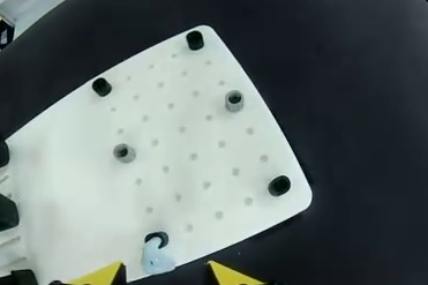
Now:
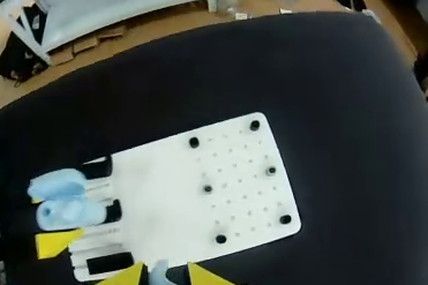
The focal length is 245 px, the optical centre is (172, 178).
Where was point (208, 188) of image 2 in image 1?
[125, 152]
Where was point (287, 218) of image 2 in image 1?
[283, 183]
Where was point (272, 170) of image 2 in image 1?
[236, 99]
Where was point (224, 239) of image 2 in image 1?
[165, 240]
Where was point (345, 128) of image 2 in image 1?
[347, 33]
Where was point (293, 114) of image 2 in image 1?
[260, 21]
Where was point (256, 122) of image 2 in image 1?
[197, 34]
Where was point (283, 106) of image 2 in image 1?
[241, 14]
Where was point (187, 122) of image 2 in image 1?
[102, 65]
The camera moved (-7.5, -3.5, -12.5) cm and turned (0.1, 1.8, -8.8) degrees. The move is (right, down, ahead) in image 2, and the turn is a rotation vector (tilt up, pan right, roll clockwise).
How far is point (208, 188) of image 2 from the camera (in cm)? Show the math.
Match in image 1: (125, 152)
Lens distortion: small
Without the rotation = (125, 152) rotated by (-0.1, -1.8, 8.8) degrees = (122, 145)
Disparity in x = 122 - 208 = -86 px
Pixels from centre = 122 - 172 = -50 px
Depth = (focal length · move right - pixels from centre · move ahead) / disparity = (245 · (-7.5) - (-50) · (-12.5)) / (-86) = (-1837.5 - 625) / (-86) = -2462.5 / (-86) = 28.6 cm
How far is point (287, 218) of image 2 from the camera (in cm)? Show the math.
Match in image 1: (283, 183)
Lens distortion: too large to triangulate
Depth by eye ≈ 26.3 cm
